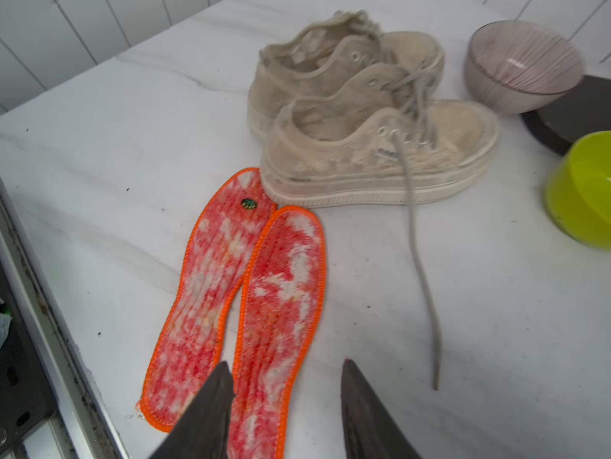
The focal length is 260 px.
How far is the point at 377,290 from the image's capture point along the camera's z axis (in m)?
0.256

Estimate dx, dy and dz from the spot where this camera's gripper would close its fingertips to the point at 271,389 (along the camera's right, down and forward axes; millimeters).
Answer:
(-21, 69, 110)

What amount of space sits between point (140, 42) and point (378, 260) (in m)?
0.491

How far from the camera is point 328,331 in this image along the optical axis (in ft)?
0.783

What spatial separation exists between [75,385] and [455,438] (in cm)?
31.5

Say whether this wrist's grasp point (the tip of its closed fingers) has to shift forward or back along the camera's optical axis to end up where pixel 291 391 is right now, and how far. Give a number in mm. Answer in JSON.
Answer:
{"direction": "forward", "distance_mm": 121}

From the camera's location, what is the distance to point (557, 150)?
13.24 inches

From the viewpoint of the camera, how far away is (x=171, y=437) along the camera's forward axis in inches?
2.37

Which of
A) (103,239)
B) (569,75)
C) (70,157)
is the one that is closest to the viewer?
(103,239)

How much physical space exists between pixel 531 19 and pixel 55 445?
29.20 inches

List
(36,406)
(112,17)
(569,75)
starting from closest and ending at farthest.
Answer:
(36,406)
(569,75)
(112,17)

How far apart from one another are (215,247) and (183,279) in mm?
41

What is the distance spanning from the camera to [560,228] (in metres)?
0.300

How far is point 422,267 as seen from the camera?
0.270 meters

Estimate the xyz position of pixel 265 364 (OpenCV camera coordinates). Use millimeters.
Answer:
(-34, 105, 213)

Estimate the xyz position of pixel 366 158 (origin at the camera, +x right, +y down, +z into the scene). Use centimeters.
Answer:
(5.4, -6.0, 24.0)

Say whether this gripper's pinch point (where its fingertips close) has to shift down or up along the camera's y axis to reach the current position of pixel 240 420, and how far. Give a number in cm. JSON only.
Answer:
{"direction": "down", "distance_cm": 8.8}

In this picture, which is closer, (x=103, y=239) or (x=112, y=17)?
(x=103, y=239)

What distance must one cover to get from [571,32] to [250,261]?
1.795 feet

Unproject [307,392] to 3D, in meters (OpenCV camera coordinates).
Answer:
(0.001, 0.128, 0.217)

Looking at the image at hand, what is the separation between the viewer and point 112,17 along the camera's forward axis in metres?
0.366

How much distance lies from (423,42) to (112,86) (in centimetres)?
42.2

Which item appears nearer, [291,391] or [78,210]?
[291,391]

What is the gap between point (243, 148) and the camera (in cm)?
31.5

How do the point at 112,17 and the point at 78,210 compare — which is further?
the point at 112,17

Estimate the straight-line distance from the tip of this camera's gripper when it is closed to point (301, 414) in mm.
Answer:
146

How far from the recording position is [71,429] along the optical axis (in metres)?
0.186
